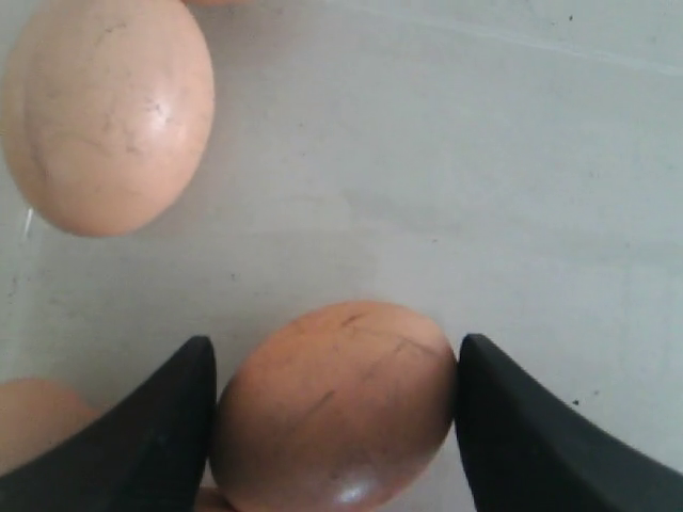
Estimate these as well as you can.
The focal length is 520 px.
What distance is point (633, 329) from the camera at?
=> 15.2 centimetres
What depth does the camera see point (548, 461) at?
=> 7.7 centimetres
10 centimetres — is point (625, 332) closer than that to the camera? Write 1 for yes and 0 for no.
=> 0
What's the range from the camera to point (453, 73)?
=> 15.4 centimetres
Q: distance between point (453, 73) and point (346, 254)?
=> 6.1 centimetres
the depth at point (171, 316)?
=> 14.4 centimetres
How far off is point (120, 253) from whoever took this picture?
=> 14.4 centimetres
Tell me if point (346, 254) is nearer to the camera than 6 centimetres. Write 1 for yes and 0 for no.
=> 0
